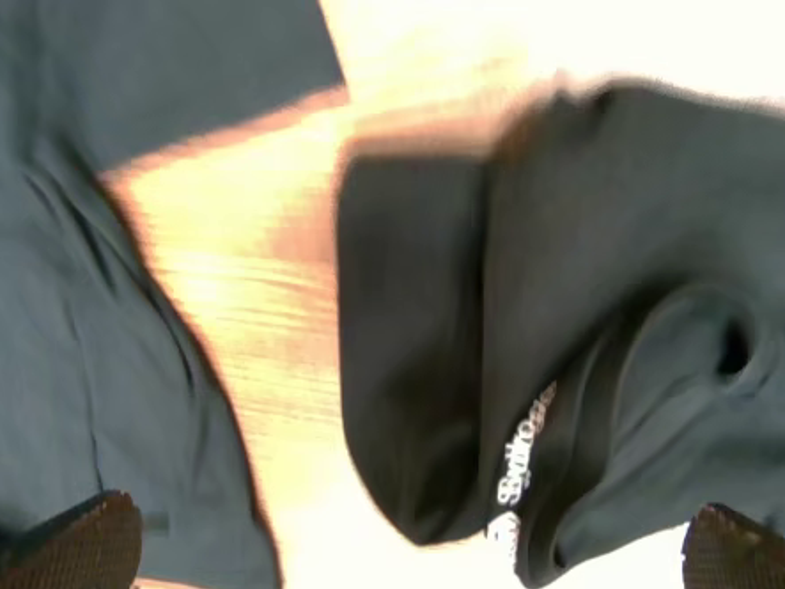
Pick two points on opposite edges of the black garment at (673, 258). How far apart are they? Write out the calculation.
Real span ~ 17.9 cm
Edge pixels: (650, 530), (687, 101)
Apparent span = sqrt((687 - 650)**2 + (530 - 101)**2) = 431 px
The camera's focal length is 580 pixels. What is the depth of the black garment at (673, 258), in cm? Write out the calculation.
Depth = focal length * real span / apparent span = 580 * 17.9 / 431 = 24.1 cm
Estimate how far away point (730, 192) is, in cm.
22.7
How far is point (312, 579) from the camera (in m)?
0.328
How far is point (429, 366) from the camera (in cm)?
26.7
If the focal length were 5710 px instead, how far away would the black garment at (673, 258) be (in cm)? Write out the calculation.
Depth = focal length * real span / apparent span = 5710 * 17.9 / 431 = 237.1 cm
